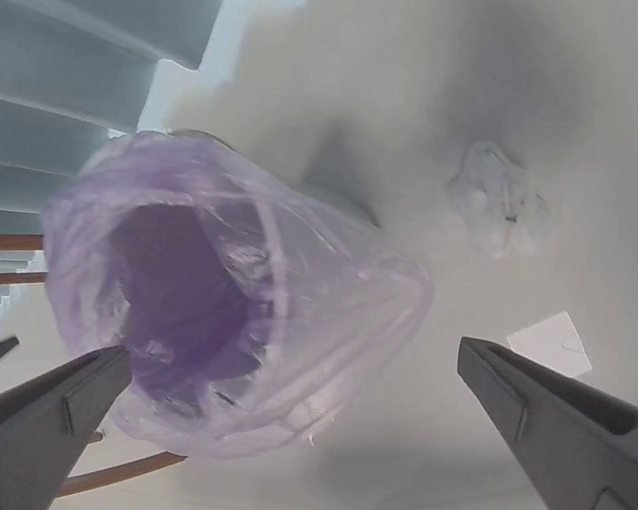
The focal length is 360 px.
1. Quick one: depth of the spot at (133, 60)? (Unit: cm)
53.9 centimetres.
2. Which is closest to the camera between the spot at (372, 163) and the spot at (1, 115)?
The spot at (372, 163).
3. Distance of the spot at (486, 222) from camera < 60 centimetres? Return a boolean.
True
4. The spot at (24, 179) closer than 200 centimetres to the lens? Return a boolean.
True
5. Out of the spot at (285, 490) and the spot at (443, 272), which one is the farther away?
The spot at (285, 490).
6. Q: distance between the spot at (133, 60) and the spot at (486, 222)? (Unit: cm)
63.6 centimetres.
